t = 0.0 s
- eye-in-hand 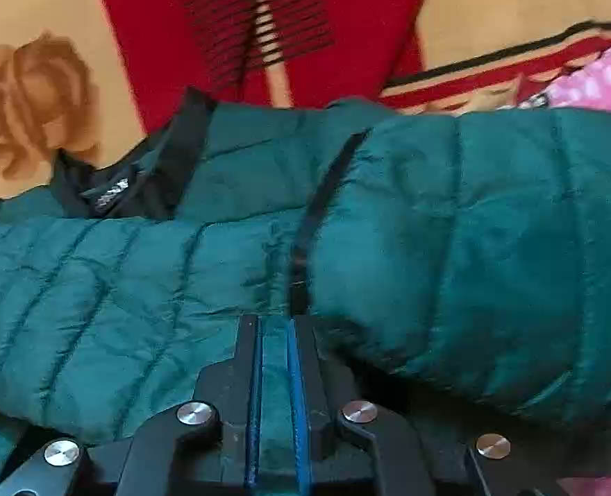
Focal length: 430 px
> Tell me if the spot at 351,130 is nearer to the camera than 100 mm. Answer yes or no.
No
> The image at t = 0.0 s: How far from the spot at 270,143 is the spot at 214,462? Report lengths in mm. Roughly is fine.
~227 mm
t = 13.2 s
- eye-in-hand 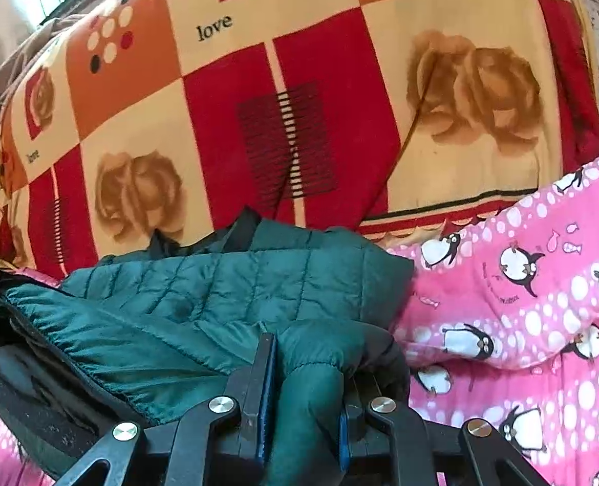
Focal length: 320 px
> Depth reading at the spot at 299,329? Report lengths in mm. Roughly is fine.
~110 mm
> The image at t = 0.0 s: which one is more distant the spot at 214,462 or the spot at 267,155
The spot at 267,155
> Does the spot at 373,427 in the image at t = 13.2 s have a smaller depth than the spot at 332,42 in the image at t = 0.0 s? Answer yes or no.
Yes
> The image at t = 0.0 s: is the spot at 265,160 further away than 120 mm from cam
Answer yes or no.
Yes
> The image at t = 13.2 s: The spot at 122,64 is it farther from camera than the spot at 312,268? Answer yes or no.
Yes
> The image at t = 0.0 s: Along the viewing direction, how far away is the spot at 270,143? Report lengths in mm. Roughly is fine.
~271 mm
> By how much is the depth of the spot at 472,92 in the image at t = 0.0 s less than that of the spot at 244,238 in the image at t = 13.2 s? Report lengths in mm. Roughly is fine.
102 mm
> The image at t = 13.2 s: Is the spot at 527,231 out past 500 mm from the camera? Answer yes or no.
No
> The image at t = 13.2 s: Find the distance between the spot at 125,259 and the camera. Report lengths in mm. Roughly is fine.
~436 mm
